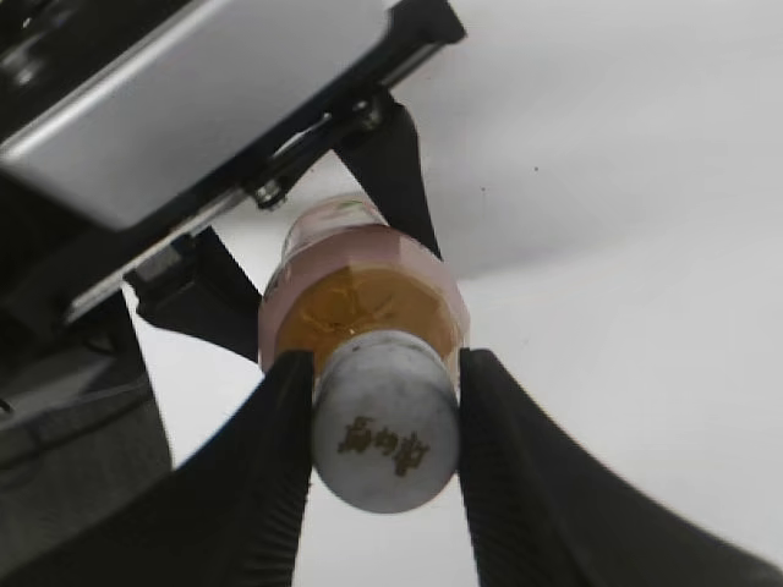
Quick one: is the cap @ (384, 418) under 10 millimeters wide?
no
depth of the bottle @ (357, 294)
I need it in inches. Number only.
5.9
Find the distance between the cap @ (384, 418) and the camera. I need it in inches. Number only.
4.2
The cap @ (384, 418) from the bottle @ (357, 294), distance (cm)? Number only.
4.8
